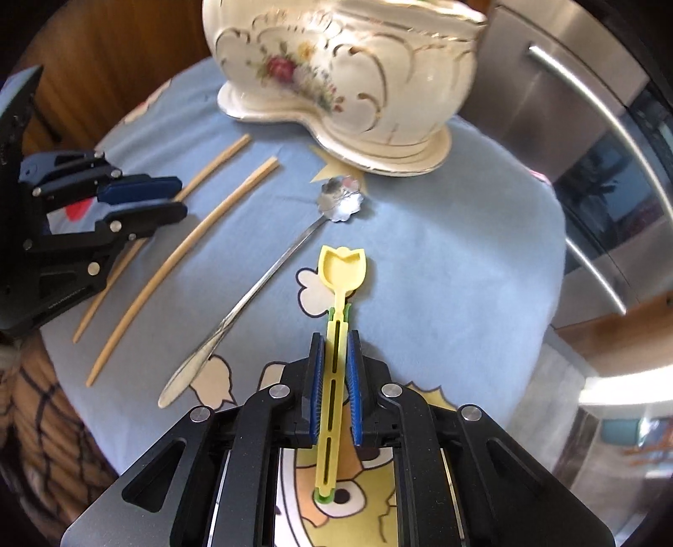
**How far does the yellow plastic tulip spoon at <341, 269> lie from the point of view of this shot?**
approx. 136 mm

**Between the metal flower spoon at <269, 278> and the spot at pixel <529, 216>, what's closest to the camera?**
the metal flower spoon at <269, 278>

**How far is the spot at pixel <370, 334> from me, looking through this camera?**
approx. 129 mm

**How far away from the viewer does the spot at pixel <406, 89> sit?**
approx. 88 mm

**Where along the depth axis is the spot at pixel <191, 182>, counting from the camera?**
approx. 147 mm

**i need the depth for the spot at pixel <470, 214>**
approx. 156 mm

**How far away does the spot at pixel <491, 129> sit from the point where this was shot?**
approx. 284 mm

